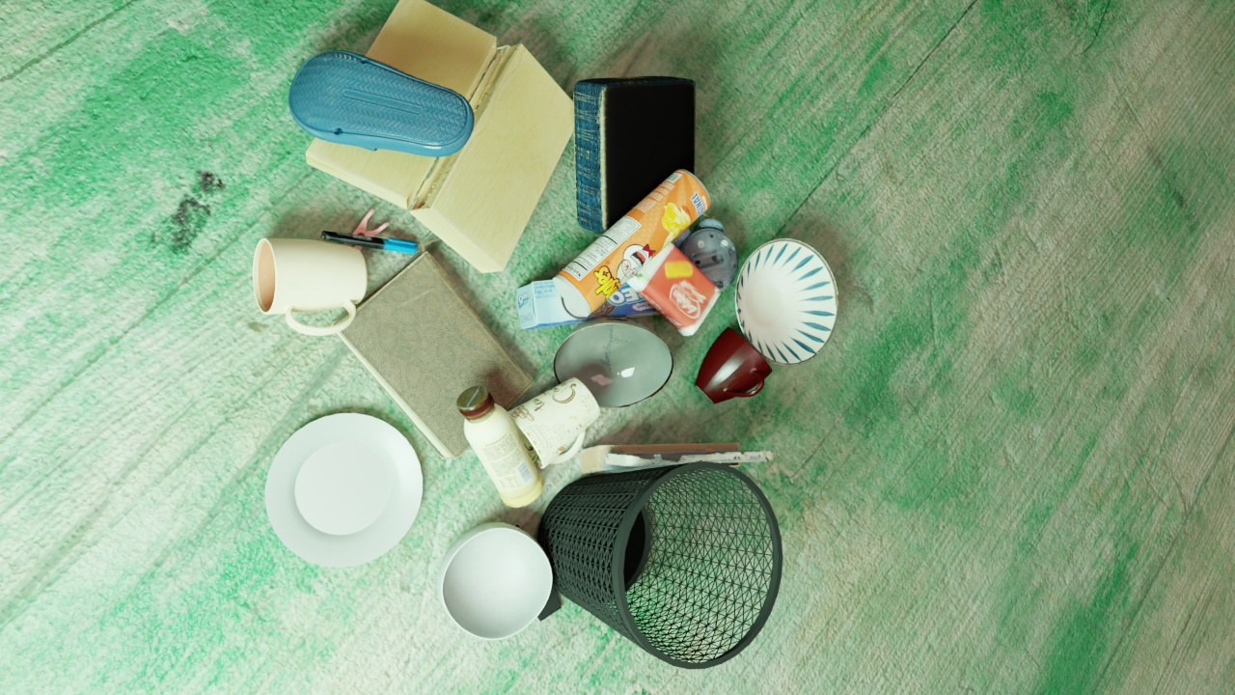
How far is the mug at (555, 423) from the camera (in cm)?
110.1
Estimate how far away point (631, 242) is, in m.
1.050
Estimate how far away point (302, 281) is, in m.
0.921
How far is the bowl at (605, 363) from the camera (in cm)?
112.6
